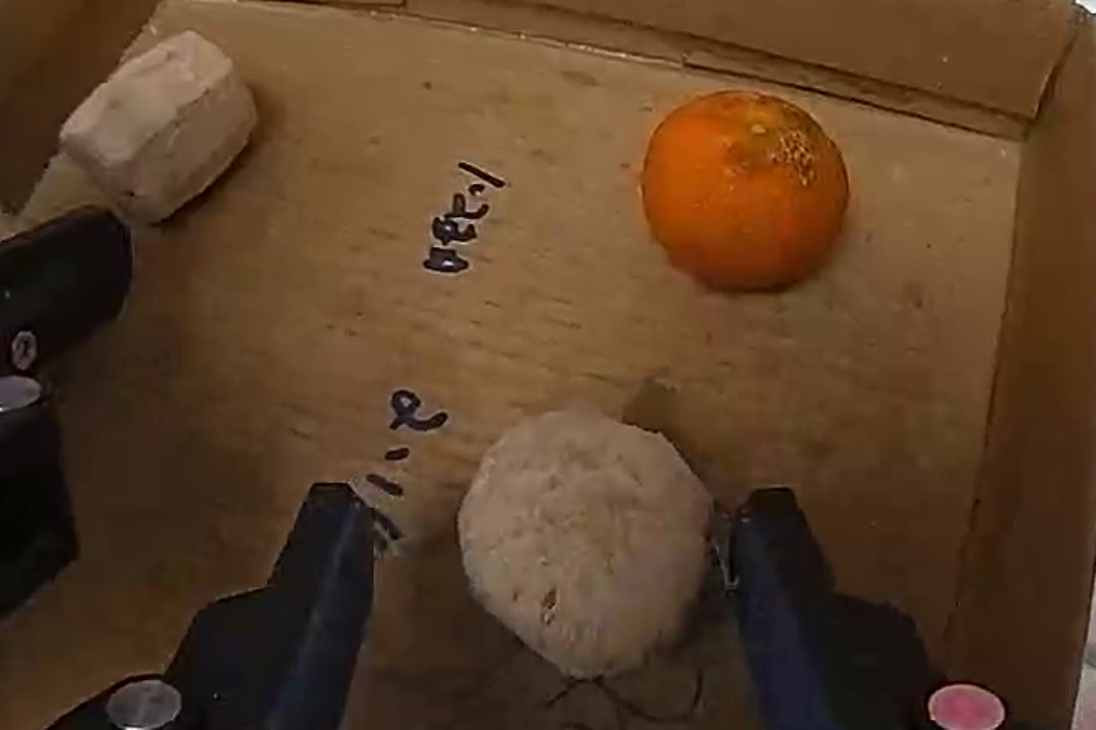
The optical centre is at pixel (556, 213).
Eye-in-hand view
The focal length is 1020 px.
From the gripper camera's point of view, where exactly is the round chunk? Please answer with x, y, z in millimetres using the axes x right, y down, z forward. (5, 35, 117)
